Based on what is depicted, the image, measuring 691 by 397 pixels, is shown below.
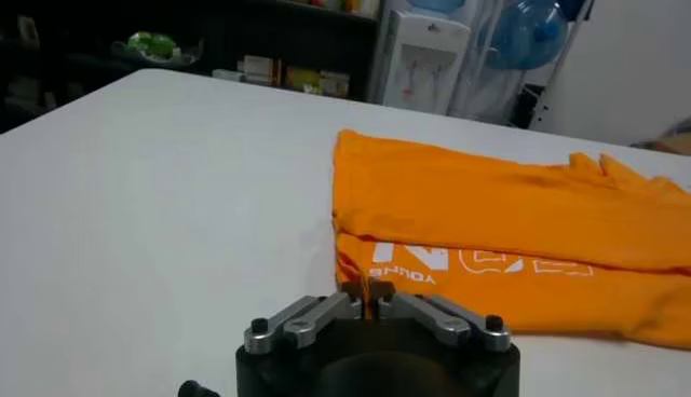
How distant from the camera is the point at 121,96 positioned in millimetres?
464

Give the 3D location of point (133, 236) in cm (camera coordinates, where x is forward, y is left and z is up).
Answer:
(25.4, 15.3, -2.3)

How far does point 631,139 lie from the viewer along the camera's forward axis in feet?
6.592

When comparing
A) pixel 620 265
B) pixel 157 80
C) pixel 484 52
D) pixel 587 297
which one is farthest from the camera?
pixel 484 52

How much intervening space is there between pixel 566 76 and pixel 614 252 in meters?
1.897

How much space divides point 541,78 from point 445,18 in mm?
716

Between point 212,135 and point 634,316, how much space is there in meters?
0.427

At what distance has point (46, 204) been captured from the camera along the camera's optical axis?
268 millimetres

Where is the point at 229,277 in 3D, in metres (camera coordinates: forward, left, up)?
(0.237, 0.077, -0.049)

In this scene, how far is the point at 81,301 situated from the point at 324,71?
170.3 centimetres

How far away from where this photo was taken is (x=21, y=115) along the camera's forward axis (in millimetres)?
1737

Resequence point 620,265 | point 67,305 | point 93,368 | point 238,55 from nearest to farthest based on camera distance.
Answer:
point 93,368 < point 67,305 < point 620,265 < point 238,55

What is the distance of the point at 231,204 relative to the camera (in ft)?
1.001

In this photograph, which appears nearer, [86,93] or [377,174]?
[377,174]

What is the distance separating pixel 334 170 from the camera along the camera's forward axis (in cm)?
38.1

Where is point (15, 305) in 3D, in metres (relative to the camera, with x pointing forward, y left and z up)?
(0.195, 0.183, -0.056)

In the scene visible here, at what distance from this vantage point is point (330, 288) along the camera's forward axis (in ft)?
0.804

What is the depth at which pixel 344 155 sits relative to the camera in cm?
41.4

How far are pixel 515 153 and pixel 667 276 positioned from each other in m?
0.253

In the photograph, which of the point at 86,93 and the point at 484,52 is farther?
the point at 86,93

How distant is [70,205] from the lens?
273 millimetres

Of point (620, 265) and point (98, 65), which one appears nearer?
point (620, 265)
